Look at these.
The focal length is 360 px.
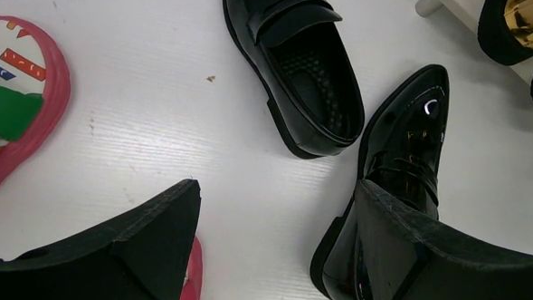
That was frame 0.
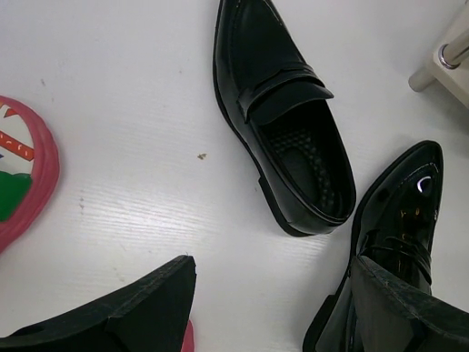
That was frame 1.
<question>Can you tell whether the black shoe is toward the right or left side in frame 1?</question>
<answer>right</answer>
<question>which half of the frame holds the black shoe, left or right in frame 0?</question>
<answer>right</answer>
